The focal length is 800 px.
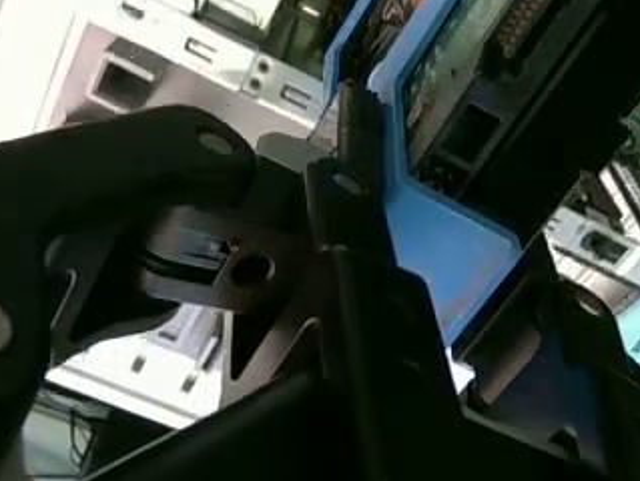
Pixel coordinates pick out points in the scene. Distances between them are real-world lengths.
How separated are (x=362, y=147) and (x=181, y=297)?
4.4 centimetres

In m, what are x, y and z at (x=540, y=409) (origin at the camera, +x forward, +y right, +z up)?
(0.111, 0.031, -0.024)

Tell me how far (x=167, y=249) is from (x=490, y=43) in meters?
0.063

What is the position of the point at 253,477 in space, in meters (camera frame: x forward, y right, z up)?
(0.072, -0.006, -0.021)

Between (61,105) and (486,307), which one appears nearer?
(486,307)

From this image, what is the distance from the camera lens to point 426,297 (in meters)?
0.096

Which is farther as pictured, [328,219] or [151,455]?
[328,219]

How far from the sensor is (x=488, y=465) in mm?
83

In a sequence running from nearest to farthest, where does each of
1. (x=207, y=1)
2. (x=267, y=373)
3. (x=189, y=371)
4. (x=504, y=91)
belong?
(x=267, y=373) → (x=504, y=91) → (x=207, y=1) → (x=189, y=371)

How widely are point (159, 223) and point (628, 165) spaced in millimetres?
411

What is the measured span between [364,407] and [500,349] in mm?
59

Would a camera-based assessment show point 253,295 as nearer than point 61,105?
Yes

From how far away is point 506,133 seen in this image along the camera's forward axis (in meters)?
0.132

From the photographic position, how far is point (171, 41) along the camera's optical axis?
0.285m

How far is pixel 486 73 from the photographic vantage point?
130 mm

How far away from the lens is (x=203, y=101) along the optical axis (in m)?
0.474

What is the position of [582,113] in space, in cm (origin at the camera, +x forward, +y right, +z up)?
(12.9, 4.4, 2.1)

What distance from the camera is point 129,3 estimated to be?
278mm

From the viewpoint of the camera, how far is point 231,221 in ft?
0.356

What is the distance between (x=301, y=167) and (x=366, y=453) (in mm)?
58

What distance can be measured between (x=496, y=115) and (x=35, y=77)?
1.327ft

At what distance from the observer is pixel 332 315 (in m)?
0.089

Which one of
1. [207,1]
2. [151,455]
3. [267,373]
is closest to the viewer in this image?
[151,455]
